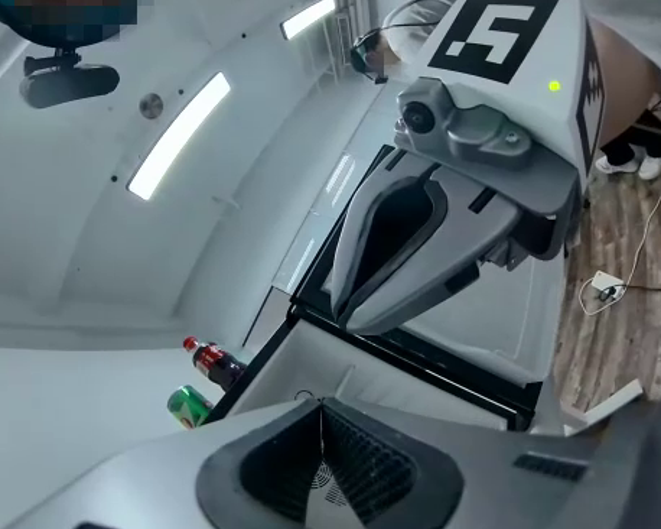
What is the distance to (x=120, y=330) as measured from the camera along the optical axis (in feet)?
4.977

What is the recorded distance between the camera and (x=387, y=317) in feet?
0.343

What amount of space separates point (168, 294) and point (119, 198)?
4.323ft

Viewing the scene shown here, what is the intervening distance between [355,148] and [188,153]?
2.254 metres

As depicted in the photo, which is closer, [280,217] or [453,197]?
[453,197]

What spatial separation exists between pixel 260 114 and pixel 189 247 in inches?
80.02

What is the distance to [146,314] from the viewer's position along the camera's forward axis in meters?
2.057

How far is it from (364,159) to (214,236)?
2.367 m

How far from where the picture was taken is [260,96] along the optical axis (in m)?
2.476

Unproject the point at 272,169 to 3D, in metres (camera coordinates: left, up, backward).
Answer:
(0.810, 1.357, -2.933)

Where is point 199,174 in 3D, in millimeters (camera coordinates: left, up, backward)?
(1479, 1074, -2200)

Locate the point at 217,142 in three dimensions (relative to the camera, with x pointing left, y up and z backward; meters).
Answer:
(1.303, 1.472, -2.236)

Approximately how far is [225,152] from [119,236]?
1.568 meters

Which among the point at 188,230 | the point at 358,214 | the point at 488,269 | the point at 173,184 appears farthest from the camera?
the point at 188,230

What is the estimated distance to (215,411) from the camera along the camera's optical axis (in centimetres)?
22.4

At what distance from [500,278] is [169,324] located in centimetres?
311.6

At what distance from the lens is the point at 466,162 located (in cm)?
9.7

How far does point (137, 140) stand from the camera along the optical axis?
139.7 cm

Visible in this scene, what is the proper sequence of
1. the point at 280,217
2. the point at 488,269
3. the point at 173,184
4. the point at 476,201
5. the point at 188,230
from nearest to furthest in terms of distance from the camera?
the point at 476,201, the point at 488,269, the point at 173,184, the point at 188,230, the point at 280,217

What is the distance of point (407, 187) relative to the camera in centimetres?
12.7

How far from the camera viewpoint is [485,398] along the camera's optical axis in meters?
0.267

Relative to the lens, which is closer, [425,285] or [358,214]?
[425,285]
